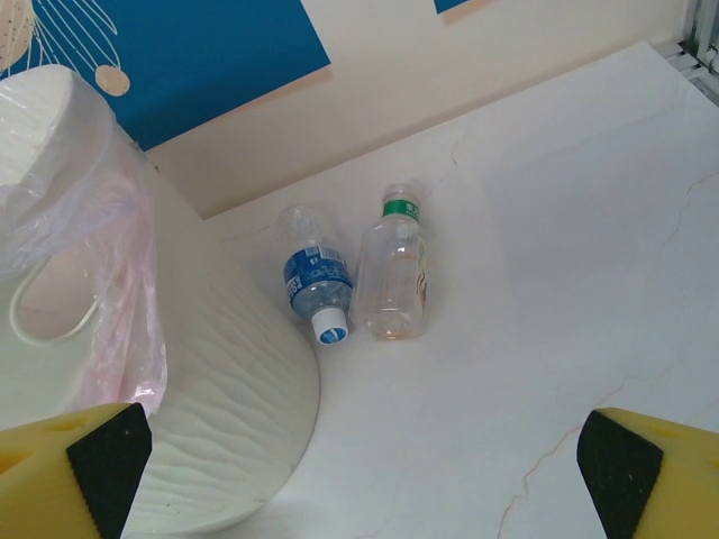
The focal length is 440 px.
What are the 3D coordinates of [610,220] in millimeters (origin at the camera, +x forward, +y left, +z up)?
(392, -226, 44)

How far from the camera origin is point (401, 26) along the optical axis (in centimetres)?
46.9

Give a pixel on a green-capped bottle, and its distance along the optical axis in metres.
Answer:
(392, 281), 0.393 metres

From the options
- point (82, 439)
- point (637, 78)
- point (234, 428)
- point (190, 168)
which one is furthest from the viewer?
point (190, 168)

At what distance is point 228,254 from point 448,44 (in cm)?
34.8

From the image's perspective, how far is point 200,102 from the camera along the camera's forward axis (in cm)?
51.6

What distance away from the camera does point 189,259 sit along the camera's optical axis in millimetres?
266

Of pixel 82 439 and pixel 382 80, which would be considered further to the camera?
pixel 382 80

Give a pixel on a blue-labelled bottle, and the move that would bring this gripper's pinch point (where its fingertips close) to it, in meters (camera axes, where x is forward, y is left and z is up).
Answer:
(311,276), offset (0.318, 0.044, 0.027)

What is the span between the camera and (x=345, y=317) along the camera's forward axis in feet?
1.452

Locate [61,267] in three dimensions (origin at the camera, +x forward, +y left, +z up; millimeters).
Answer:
(185, 125, 1)

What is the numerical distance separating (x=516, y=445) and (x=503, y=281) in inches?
5.62

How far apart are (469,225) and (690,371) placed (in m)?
0.221

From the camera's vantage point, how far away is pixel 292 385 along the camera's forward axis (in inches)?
14.33

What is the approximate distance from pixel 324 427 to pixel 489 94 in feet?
1.407

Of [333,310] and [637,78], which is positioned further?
[637,78]

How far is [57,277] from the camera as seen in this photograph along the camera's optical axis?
185mm

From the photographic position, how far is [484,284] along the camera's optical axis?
0.407 meters

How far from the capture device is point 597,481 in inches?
3.48
